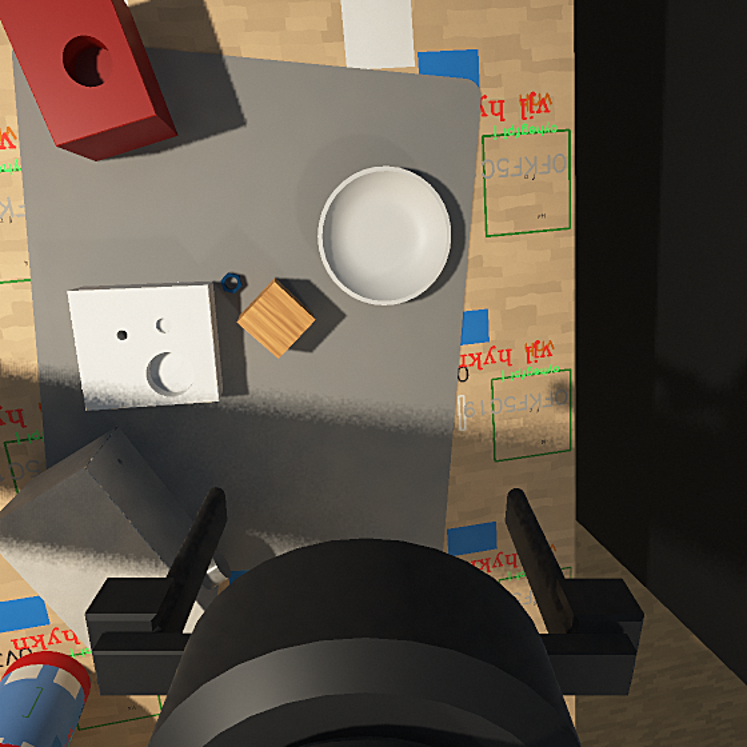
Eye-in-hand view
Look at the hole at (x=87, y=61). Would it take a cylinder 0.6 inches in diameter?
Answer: yep
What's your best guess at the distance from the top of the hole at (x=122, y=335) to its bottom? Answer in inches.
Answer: 0.5
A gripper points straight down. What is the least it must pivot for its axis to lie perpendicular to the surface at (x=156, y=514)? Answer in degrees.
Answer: 90
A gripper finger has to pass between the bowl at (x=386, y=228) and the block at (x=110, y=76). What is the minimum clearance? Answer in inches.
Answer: 4.1
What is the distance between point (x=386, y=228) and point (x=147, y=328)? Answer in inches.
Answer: 6.9
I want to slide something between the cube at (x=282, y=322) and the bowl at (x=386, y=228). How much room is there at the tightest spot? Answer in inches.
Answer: 1.1
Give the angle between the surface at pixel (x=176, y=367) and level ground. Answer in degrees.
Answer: 0
